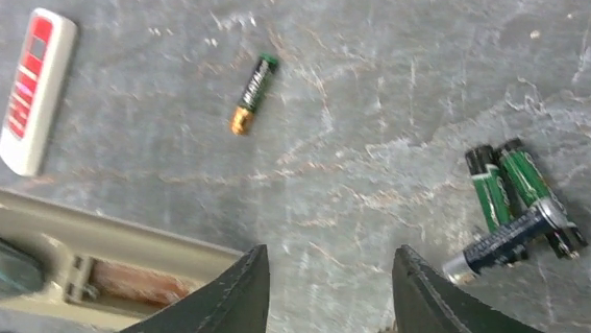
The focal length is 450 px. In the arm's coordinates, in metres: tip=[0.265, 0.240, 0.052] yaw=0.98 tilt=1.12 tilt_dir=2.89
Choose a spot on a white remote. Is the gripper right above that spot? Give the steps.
White remote: at (37, 92)
Spot straight below the gripper: (391, 255)
Offset right in the image ≈ -0.300 m
Offset up in the image ≈ 0.128 m
Image right, in the arm's axes = (cos(yaw), sin(yaw)) = (cos(0.98), sin(0.98)) = (0.557, 0.830)
Image up, in the arm's axes = (-sin(yaw), cos(yaw)) = (-0.830, 0.557)
Move = offset right · image right + offset up · image up = -0.300 · (0.557, 0.830) + 0.128 · (-0.830, 0.557) = (-0.273, -0.178) m
Target = tip + move = (0.265, 0.240) + (-0.273, -0.178) = (-0.008, 0.062) m
Distance to move = √((-0.273)² + (-0.178)²) = 0.326 m
Lined up (within 0.02 m)? 0.326 ≥ 0.02, so no
